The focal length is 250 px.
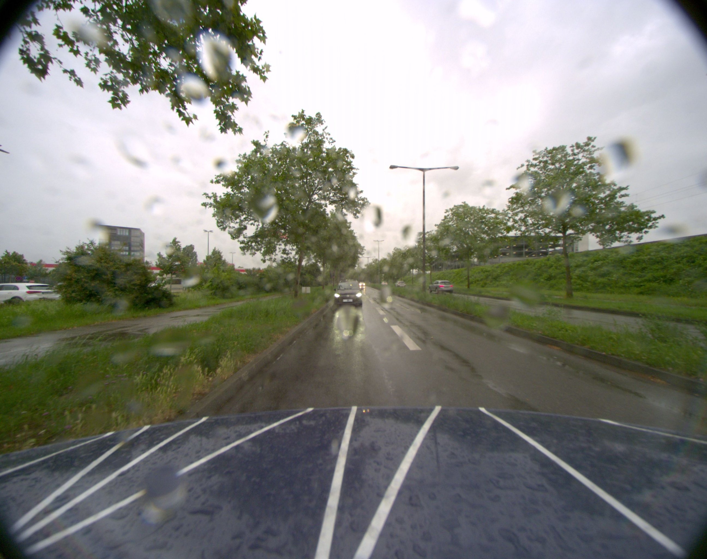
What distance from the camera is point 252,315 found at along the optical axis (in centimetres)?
962

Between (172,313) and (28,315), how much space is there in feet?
15.4

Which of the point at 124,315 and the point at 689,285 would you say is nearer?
the point at 124,315

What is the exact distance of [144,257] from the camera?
1346cm

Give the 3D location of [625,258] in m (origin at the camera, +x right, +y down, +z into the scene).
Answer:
(30.04, -2.65, 27.53)

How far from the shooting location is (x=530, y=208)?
18.8 metres

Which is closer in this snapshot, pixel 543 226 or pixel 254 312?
pixel 254 312

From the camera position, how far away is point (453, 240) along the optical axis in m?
29.3

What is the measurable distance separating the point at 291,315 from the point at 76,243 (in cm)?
1130

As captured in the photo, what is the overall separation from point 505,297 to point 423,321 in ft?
49.5

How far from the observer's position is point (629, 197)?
1320 centimetres

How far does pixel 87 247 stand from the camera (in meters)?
12.1

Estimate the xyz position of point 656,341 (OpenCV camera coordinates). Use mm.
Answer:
(5931, 1157, 4887)

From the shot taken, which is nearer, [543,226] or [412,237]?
[543,226]

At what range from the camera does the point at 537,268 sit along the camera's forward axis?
3980cm

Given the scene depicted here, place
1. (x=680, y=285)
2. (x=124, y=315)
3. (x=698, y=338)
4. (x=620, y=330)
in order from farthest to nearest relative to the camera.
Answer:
(x=680, y=285), (x=124, y=315), (x=620, y=330), (x=698, y=338)

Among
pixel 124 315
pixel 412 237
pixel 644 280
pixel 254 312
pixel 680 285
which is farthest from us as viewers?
pixel 412 237

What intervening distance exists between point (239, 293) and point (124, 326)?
14455 millimetres

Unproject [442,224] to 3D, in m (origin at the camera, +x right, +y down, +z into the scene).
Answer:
(11.08, -7.35, 31.58)

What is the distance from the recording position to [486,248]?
88.0 feet

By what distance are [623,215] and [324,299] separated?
20502mm

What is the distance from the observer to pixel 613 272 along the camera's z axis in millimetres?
26853

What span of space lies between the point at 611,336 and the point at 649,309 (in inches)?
397
